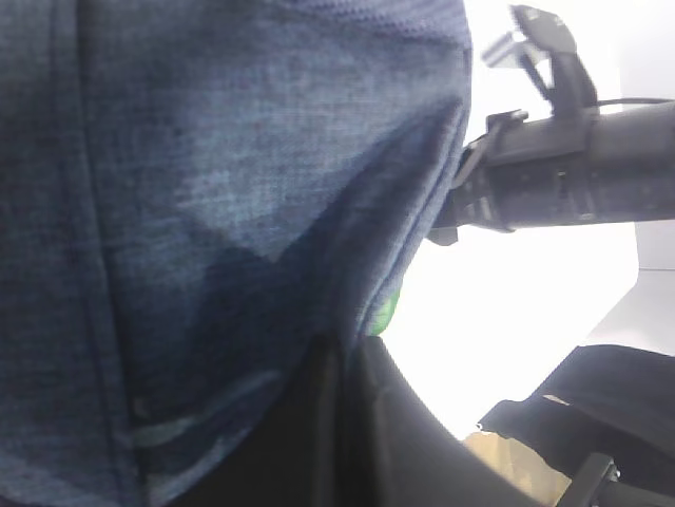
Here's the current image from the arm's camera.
Query: camera to the spot at pixel (287, 446) longer than camera to the spot at pixel (522, 256)?
1) No
2) Yes
Result: 1
Query: Find the distance between the spot at pixel (490, 483) and the camera.
1) 27.1 centimetres
2) 3.2 centimetres
3) 6.5 centimetres
4) 13.3 centimetres
Result: 3
Query: The spot at pixel (227, 470) — depth?
1) 6.8 centimetres
2) 3.3 centimetres
3) 0.7 centimetres
4) 1.6 centimetres
Result: 1
